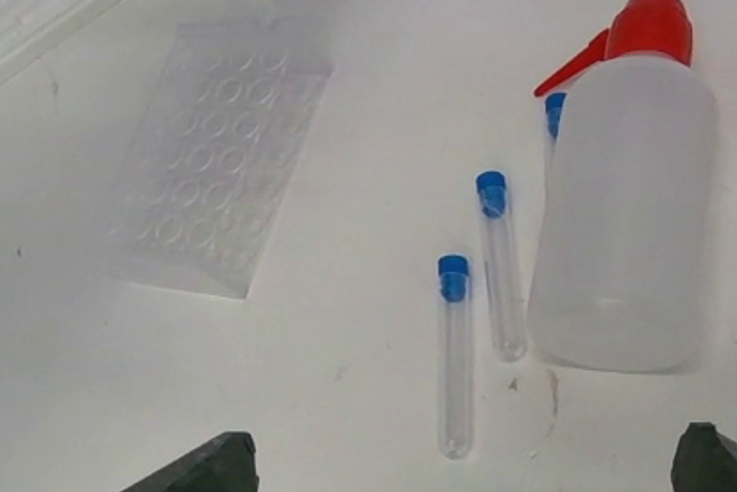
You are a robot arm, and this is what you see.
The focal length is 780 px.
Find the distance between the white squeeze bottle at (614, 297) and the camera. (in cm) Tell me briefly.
The white squeeze bottle at (614, 297) has a depth from the camera of 24.7 centimeters.

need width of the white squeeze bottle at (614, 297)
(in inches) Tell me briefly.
In reality, the white squeeze bottle at (614, 297) is 2.2 inches wide.

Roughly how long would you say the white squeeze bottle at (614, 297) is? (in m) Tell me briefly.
From one end to the other, the white squeeze bottle at (614, 297) is roughly 0.144 meters.

